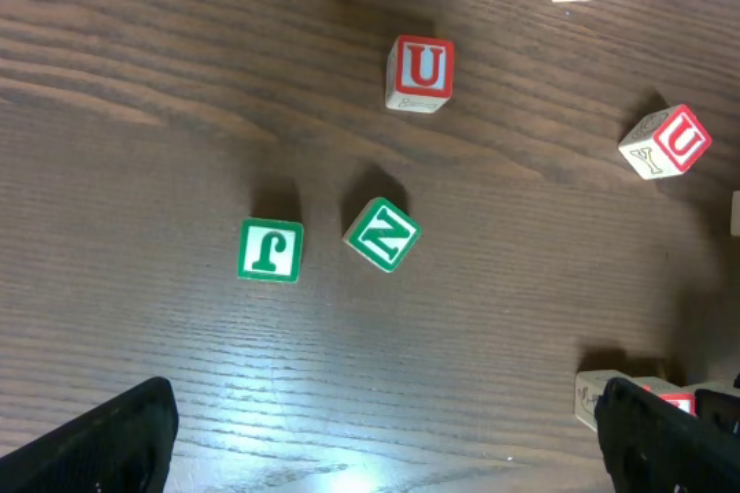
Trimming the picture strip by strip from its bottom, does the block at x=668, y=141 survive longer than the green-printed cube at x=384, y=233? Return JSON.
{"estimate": "yes"}
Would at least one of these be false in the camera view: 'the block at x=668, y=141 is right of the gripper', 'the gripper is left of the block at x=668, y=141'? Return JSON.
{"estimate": "no"}
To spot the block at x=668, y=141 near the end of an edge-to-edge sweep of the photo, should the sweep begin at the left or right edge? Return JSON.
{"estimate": "left"}
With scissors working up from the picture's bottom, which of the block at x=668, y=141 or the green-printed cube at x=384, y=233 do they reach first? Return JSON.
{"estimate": "the green-printed cube"}
